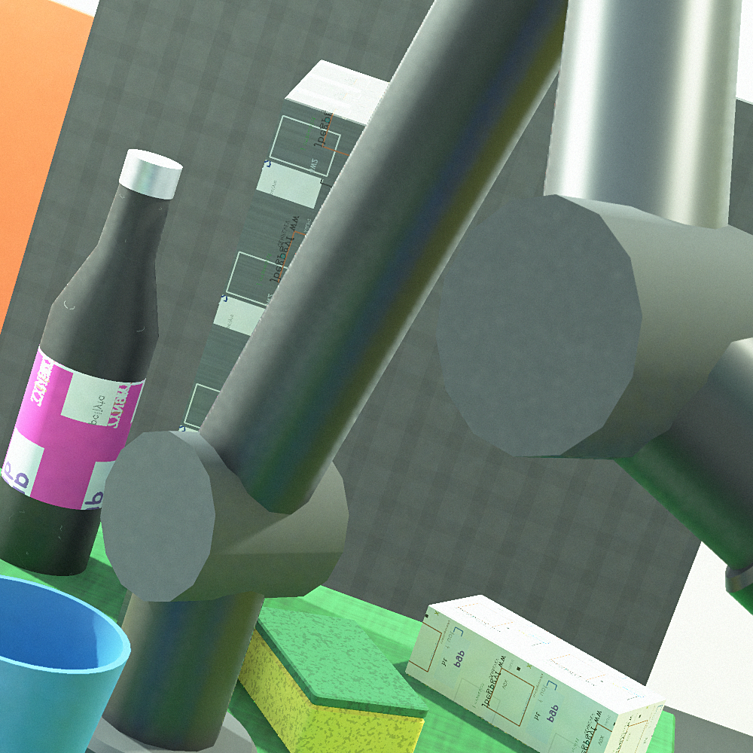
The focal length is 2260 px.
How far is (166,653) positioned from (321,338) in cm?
16.0

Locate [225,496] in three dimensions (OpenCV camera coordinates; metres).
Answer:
(-0.063, 0.050, 0.938)

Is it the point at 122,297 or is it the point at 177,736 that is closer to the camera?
the point at 177,736

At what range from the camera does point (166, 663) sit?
3.192 feet

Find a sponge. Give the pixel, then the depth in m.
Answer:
(328, 686), 1.107 m

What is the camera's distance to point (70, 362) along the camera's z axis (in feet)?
3.920

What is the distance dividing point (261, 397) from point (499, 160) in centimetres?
14.0

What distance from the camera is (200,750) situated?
0.994m

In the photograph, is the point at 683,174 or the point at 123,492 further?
the point at 123,492

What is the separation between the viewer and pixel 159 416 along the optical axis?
5.557 feet

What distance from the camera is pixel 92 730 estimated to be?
2.842ft

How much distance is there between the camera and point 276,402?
93.2 cm

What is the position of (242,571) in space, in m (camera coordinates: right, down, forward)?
(-0.057, 0.082, 0.953)

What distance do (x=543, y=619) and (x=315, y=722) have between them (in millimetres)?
607

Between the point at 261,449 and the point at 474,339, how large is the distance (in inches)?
12.30

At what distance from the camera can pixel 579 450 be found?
2.030ft

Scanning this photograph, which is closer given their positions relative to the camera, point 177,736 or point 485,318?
point 485,318

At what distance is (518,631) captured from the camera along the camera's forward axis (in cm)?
125.3
